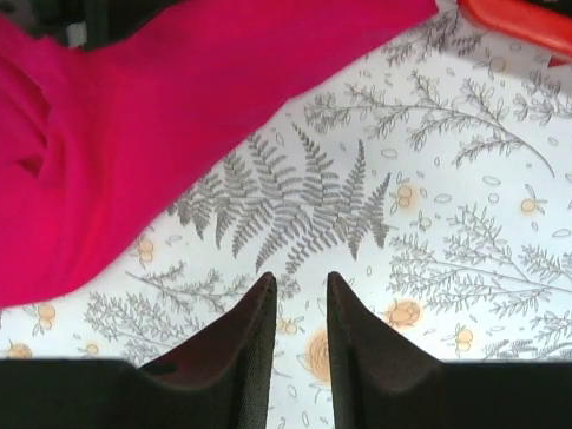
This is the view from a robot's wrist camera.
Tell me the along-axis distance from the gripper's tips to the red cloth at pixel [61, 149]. roughly 14.7 cm
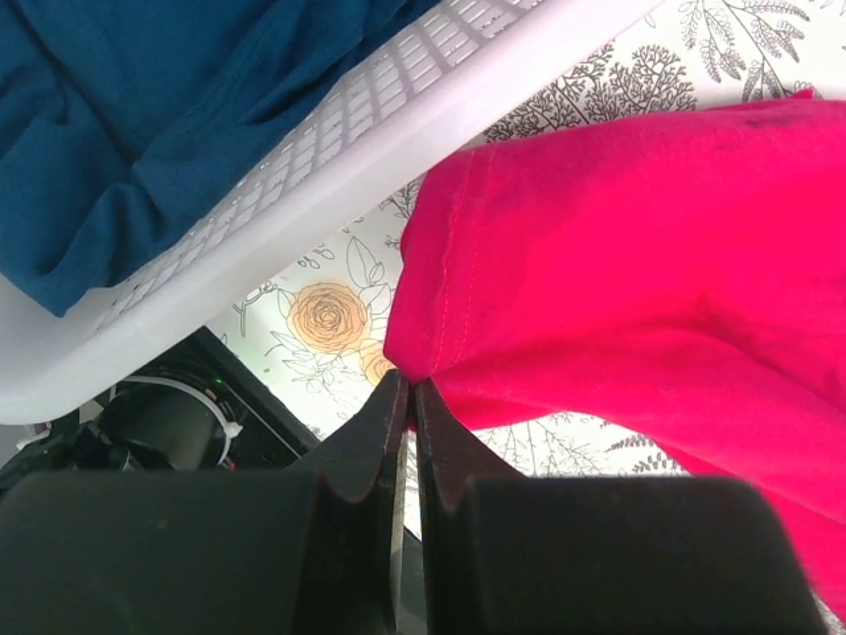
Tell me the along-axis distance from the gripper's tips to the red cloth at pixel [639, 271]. roughly 7.9 cm
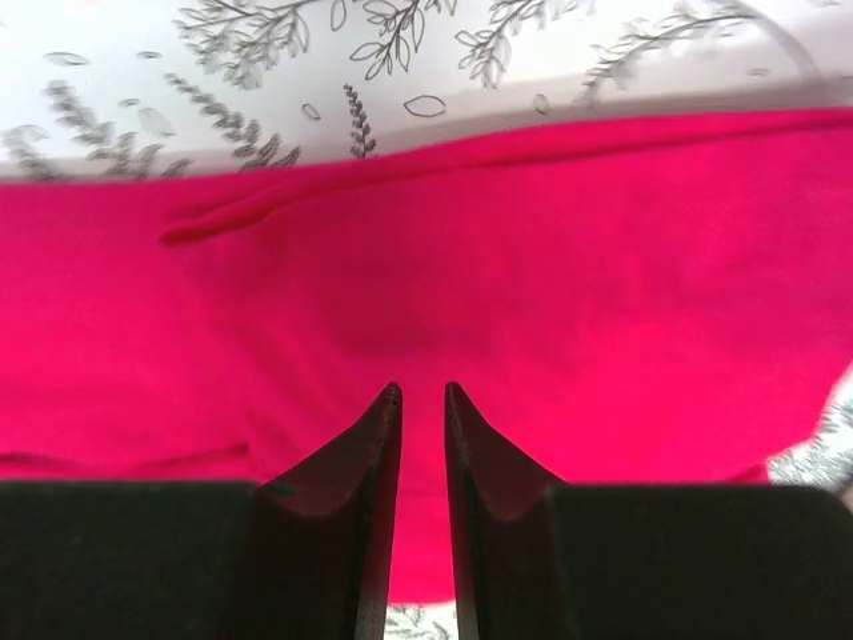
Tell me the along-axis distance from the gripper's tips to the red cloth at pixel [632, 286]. roughly 3.3 cm
